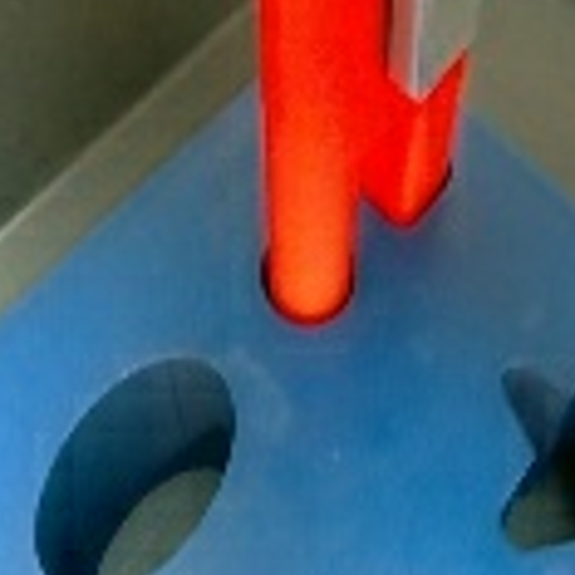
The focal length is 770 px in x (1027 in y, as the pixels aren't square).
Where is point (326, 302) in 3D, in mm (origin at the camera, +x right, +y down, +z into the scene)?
(9, 2, 179)

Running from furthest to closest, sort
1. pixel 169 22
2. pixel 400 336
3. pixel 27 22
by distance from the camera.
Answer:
1. pixel 169 22
2. pixel 27 22
3. pixel 400 336

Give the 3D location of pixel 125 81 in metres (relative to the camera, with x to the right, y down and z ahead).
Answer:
(-0.057, -0.055, 0.269)

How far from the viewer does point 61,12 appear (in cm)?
24.3

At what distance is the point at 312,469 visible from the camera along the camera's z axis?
16.7cm

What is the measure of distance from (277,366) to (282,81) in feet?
0.19

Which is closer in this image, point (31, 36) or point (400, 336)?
point (400, 336)

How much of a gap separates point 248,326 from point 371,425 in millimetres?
33

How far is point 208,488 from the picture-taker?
0.699ft

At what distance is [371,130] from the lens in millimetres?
149

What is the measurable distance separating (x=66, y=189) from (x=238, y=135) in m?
0.08

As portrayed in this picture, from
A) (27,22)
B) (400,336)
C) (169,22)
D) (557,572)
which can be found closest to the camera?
(557,572)

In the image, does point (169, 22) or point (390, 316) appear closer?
point (390, 316)

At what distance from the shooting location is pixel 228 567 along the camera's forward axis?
15.9 cm

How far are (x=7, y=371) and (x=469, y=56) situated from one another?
0.19 metres

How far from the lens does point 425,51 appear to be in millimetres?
131

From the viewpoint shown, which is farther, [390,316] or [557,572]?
[390,316]

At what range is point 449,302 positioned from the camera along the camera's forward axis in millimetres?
183

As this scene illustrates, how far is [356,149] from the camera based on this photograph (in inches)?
5.89

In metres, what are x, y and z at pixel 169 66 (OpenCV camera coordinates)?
(-0.043, -0.061, 0.279)

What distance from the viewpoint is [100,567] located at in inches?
8.20

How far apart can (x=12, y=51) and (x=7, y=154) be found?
2.6 cm

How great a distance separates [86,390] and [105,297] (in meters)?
0.02
